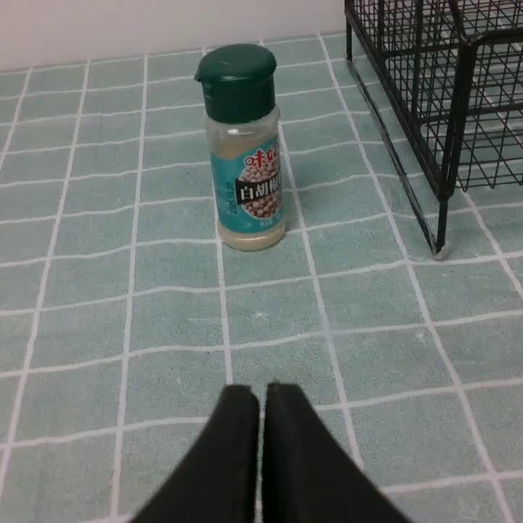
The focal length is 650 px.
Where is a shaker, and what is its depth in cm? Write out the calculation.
Pixel: (245, 149)
Edges: (233, 44), (248, 251)
Size in pixels = √((248 - 233)² + (251 - 44)²) = 208 px
Actual size ≈ 10.6 cm
Depth = focal length · actual size / size in pixels = 650 · 10.6 / 208 = 33.1 cm
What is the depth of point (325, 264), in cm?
34.0
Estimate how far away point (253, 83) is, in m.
0.29
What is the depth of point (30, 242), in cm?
37.3
